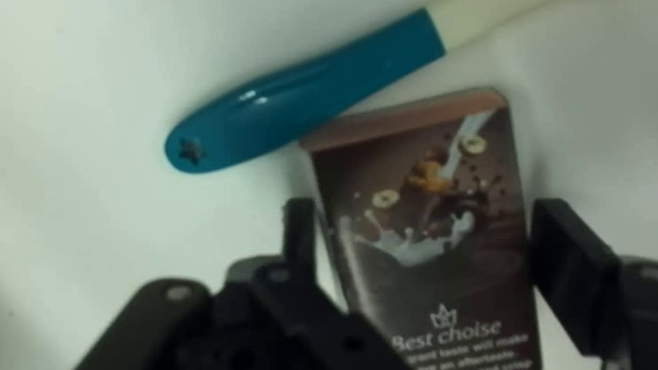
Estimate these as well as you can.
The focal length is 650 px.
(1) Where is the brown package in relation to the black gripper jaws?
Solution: The brown package is between the black gripper jaws.
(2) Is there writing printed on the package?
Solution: Yes, there is writing printed on the package.
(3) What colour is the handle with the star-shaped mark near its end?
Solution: Teal blue
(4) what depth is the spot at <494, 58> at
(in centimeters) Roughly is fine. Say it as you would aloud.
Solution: sixteen centimetres
